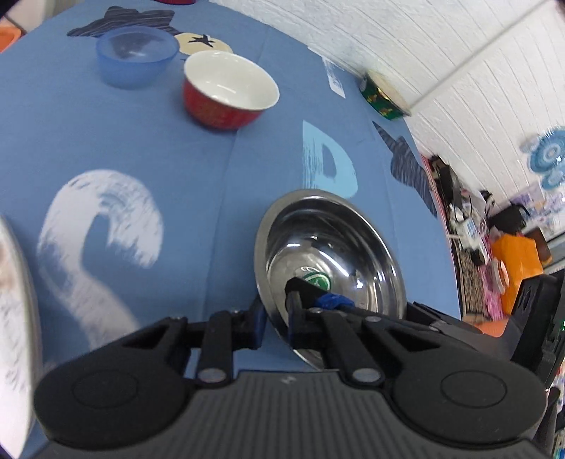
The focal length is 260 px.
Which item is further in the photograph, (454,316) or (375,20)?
(375,20)

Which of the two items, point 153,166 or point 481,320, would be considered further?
point 481,320

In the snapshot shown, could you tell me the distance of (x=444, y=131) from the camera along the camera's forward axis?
2.507 feet

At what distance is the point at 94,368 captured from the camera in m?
0.05

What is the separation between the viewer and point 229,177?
24.8cm

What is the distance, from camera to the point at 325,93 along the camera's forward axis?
1.499 ft

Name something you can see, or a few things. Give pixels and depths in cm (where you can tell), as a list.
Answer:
- counter (141, 141): 20.9 cm
- translucent blue plastic bowl (136, 57)

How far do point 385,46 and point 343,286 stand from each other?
66.7 centimetres

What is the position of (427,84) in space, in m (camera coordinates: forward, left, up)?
(0.622, -0.411, 0.454)

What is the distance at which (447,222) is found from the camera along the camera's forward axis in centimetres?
75.0

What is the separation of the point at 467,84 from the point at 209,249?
0.86m

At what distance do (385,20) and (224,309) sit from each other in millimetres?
724

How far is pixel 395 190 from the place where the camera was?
433 mm

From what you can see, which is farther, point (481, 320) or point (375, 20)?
point (481, 320)

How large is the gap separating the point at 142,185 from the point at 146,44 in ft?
0.73

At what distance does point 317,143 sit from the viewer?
35.8cm

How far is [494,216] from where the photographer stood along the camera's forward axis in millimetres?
1122

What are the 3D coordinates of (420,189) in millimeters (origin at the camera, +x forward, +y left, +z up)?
(504, -271, 96)
